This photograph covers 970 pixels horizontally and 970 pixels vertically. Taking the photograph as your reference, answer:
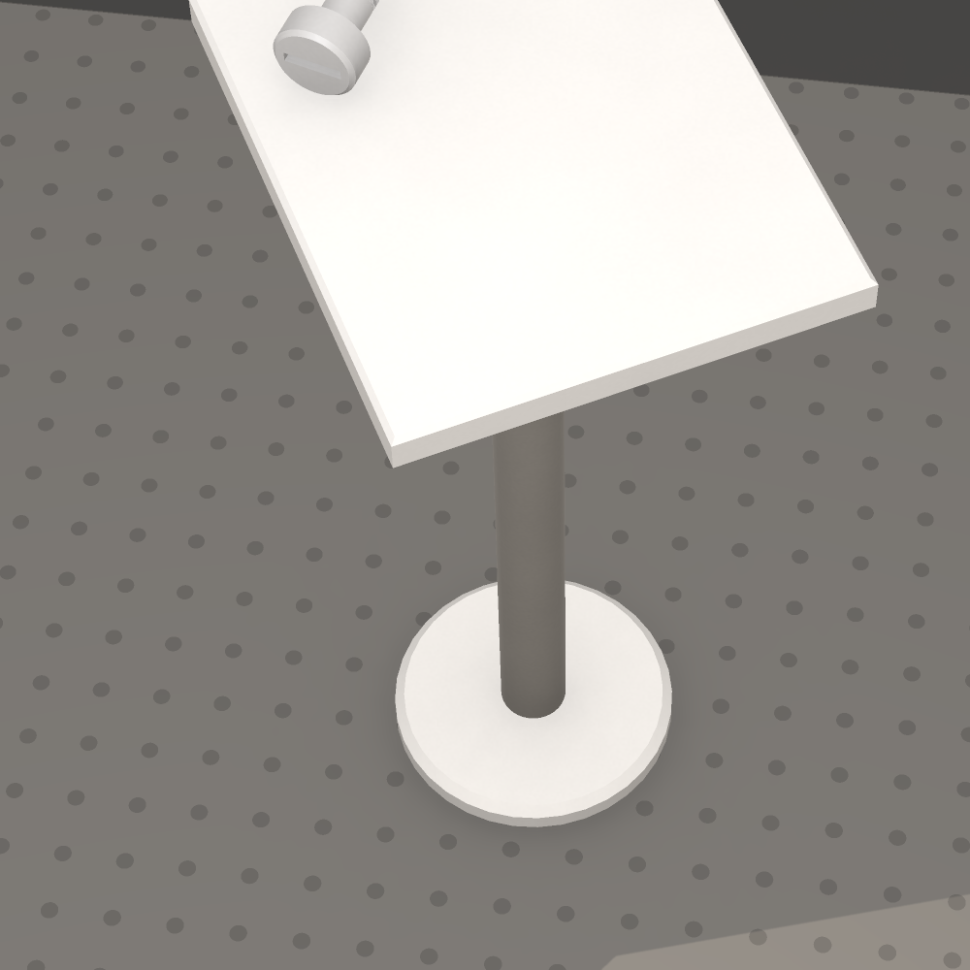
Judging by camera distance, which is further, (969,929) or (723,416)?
(723,416)

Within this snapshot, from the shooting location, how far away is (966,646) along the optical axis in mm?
739

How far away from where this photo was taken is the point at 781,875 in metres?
0.710

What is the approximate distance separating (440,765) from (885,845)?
93mm

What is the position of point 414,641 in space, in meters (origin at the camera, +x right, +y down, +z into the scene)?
(-0.015, 0.033, 0.734)

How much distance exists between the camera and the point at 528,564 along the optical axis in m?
0.671

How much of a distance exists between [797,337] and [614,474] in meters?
0.056

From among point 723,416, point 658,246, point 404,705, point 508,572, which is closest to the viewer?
point 658,246

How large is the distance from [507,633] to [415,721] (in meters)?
0.037

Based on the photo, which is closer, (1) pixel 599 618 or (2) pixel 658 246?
(2) pixel 658 246

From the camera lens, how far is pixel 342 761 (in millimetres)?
726

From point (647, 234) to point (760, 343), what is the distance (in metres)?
0.026

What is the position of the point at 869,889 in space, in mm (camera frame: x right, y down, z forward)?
(79, 83, 707)

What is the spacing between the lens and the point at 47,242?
80.4cm

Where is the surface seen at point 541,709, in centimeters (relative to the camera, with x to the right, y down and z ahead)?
(1.2, 4.7, 71.9)

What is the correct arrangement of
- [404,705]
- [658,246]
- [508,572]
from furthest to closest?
[404,705] → [508,572] → [658,246]

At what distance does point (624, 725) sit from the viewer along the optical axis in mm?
721

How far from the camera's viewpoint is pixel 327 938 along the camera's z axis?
704mm

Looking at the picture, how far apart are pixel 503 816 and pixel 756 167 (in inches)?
7.63

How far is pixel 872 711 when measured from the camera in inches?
28.75

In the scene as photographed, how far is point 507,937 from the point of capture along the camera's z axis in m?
0.703

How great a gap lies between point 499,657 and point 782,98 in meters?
0.172
